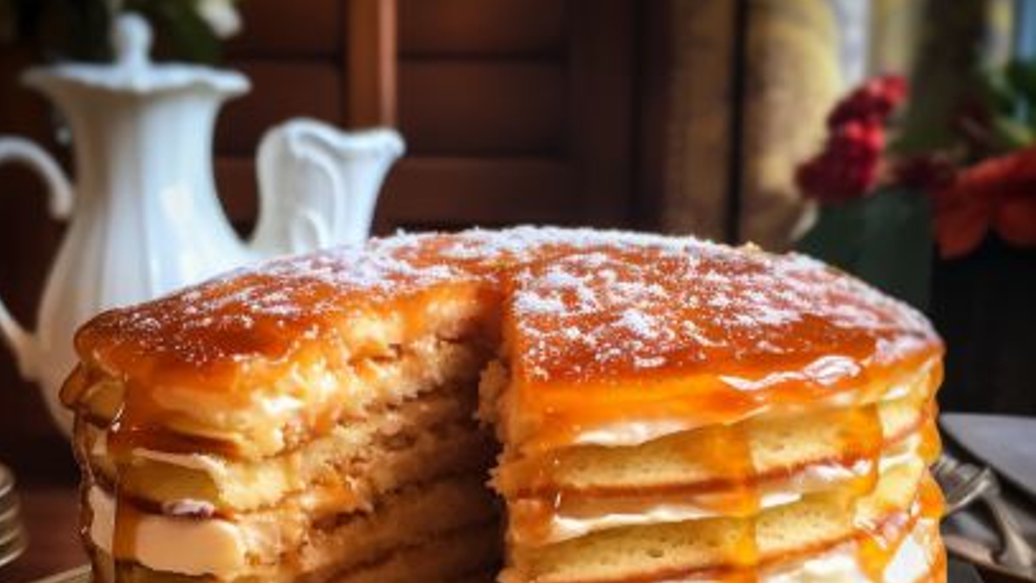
When the pancake stack at (617, 543) and the white ceramic pitcher at (159, 194) are compared by distance to the camera, the closer is the pancake stack.
The white ceramic pitcher at (159, 194) and the pancake stack at (617, 543) sit about 47 centimeters from each other.
